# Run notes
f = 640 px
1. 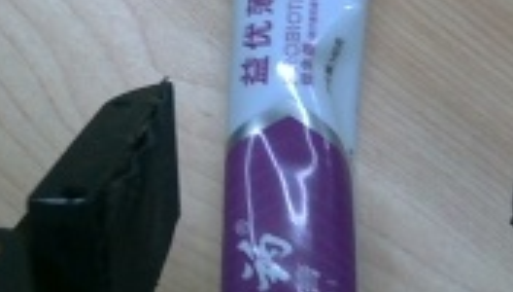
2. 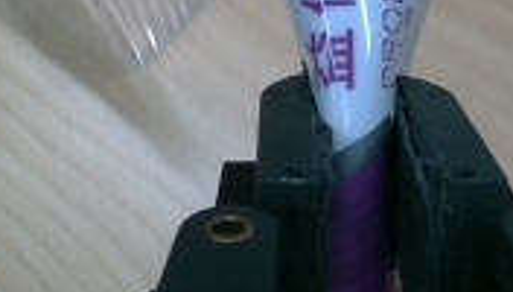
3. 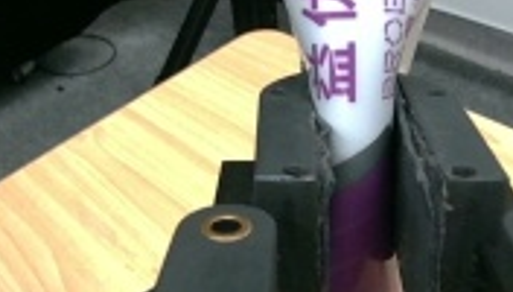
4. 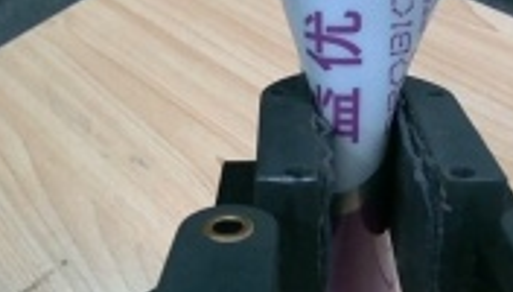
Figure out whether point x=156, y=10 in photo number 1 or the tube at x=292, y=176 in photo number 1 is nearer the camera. The tube at x=292, y=176 in photo number 1.
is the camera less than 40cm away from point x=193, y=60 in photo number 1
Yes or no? Yes.
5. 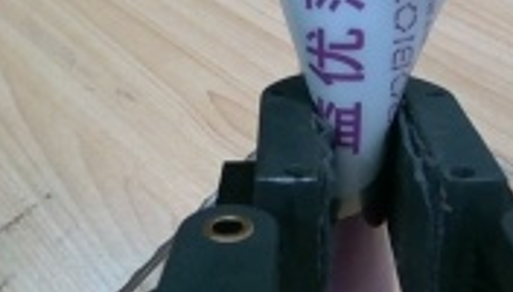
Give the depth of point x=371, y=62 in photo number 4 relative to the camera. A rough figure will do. 8cm.
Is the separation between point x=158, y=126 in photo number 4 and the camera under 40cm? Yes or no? Yes.
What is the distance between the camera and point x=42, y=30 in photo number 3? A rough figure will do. 155cm.
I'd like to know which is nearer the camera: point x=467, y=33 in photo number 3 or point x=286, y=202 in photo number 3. Point x=286, y=202 in photo number 3.
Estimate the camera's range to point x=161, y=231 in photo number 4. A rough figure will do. 28cm.
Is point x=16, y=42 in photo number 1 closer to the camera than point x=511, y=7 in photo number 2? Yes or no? Yes.
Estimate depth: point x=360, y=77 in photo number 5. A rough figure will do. 8cm.
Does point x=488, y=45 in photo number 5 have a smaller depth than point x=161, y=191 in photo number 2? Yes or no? No.
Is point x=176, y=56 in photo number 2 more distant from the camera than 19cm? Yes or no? Yes.
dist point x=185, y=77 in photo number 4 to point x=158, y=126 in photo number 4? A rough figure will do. 4cm.
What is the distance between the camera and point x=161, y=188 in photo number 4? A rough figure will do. 30cm.
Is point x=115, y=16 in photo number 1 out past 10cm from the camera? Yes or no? Yes.
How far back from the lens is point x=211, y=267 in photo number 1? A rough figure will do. 18cm.
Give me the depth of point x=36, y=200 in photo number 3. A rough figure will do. 38cm.
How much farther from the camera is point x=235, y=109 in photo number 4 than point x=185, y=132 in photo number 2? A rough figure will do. 8cm.
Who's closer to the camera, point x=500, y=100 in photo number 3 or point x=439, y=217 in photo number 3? Point x=439, y=217 in photo number 3.
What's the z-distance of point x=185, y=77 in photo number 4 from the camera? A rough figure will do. 34cm.
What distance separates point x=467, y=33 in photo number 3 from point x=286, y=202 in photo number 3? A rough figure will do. 151cm.
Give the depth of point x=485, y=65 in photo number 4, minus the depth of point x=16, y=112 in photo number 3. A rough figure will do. -121cm.
